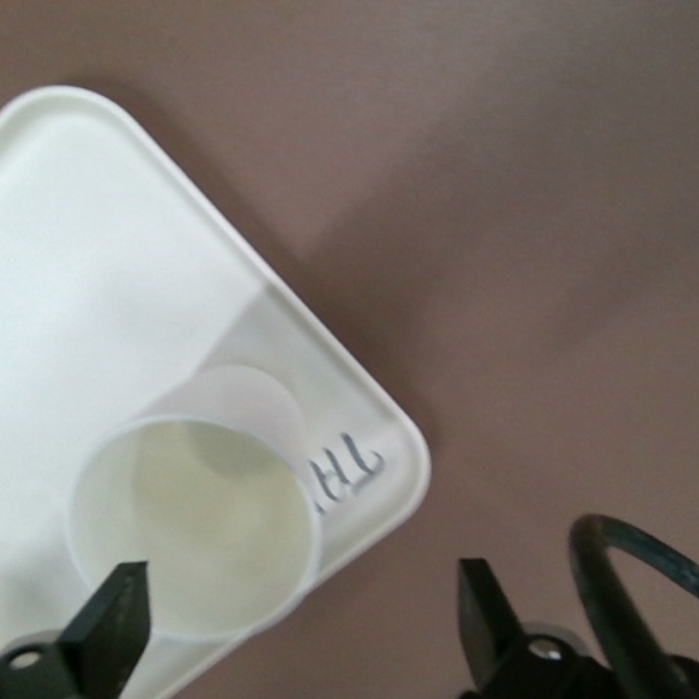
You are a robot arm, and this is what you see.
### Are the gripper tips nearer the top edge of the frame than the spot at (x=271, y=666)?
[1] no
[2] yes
[2] yes

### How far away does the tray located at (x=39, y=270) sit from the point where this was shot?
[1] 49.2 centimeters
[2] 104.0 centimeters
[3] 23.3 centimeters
[3] 23.3 centimeters

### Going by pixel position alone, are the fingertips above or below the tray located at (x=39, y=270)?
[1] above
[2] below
[2] below

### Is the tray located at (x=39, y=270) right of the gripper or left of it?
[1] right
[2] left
[2] left

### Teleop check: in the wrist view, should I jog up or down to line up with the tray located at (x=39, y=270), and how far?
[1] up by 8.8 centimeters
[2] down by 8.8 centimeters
[1] up by 8.8 centimeters

